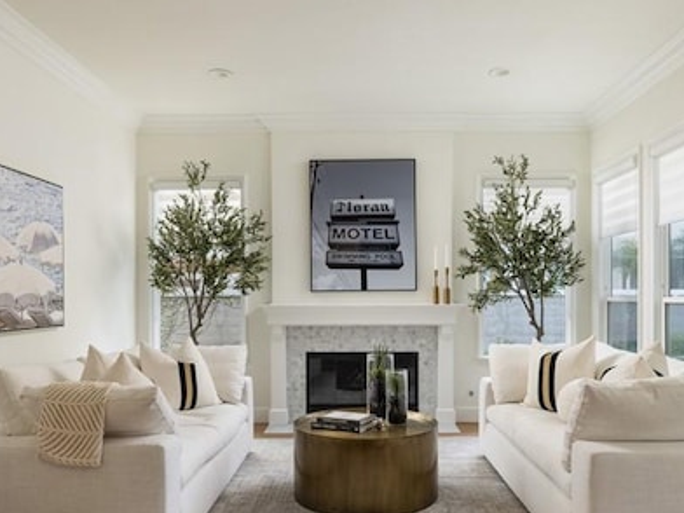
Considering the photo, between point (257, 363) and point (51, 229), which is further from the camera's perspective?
point (257, 363)

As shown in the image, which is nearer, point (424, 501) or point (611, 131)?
point (424, 501)

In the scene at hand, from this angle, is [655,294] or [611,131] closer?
[655,294]

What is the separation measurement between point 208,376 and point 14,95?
2.13 m

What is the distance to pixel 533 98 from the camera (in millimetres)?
5353

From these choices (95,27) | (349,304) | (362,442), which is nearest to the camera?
(362,442)

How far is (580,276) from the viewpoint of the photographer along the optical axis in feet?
18.6

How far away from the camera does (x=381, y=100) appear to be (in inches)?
211

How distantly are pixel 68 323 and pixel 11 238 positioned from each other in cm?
93

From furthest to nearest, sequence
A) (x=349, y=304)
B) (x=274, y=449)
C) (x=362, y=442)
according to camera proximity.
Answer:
1. (x=349, y=304)
2. (x=274, y=449)
3. (x=362, y=442)

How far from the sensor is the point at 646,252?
4644 mm

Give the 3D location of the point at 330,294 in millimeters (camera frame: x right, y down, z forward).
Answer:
(-103, 354, 5814)

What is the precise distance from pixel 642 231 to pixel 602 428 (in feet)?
8.72

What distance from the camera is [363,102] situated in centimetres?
542

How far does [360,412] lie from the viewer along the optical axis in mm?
3809

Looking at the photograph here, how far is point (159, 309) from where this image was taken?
6.04m

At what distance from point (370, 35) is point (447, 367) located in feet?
9.88

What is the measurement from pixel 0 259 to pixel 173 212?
184 cm

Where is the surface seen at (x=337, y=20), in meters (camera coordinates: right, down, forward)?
(-0.02, -1.39, 3.83)

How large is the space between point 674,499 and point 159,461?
79.6 inches

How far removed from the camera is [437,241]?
5811mm

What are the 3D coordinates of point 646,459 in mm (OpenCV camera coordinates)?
(1175, 785, 2349)

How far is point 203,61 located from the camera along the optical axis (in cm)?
455
